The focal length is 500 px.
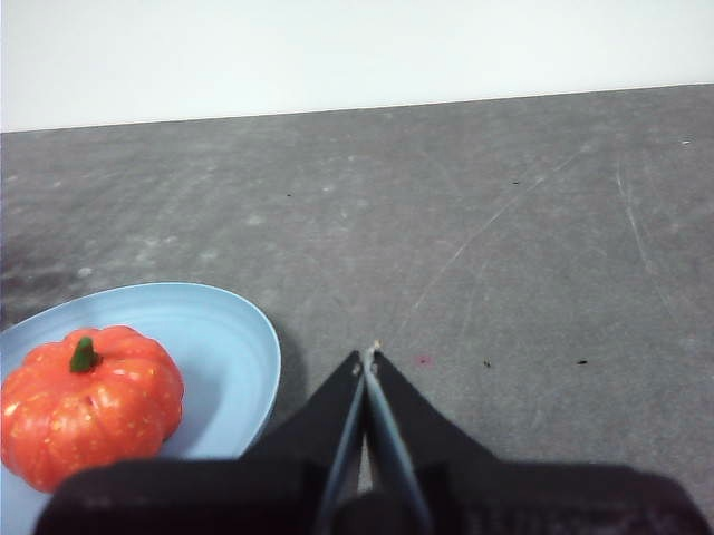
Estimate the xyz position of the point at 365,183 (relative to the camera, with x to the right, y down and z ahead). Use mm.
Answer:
(-1, -85, 517)

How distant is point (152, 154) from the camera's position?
65.1 centimetres

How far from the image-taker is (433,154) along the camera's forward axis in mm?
569

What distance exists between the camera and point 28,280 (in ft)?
1.36

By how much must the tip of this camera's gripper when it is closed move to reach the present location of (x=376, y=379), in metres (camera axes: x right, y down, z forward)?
(0.002, -0.001, -0.024)

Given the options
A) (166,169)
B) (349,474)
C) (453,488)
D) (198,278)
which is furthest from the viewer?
(166,169)

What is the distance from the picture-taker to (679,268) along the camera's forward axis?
350mm

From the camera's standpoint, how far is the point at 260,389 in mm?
281

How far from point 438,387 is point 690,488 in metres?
0.12

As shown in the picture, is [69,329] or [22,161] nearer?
[69,329]

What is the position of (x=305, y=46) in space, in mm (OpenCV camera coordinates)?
(-85, -308, 707)

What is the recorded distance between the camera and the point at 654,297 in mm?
327

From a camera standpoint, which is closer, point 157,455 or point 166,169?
point 157,455

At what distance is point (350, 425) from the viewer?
9.5cm

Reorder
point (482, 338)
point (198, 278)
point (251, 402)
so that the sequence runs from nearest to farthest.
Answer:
1. point (251, 402)
2. point (482, 338)
3. point (198, 278)

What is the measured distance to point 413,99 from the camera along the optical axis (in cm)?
73.9

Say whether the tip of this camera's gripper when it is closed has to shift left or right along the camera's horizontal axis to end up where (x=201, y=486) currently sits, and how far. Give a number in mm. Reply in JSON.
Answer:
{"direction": "left", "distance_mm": 17}

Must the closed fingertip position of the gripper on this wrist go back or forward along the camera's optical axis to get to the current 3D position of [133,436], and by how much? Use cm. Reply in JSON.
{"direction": "forward", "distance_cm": 8.8}

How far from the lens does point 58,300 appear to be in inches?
15.22

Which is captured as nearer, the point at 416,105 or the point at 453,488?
the point at 453,488

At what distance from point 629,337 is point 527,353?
6.2 cm

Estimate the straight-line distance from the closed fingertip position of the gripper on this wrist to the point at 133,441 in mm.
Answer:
144

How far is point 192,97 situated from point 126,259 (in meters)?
0.42

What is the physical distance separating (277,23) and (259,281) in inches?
18.26

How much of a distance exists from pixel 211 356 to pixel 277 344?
5.6 cm

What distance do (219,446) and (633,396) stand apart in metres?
0.22

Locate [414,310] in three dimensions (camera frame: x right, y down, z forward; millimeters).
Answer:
(33, 30, 338)
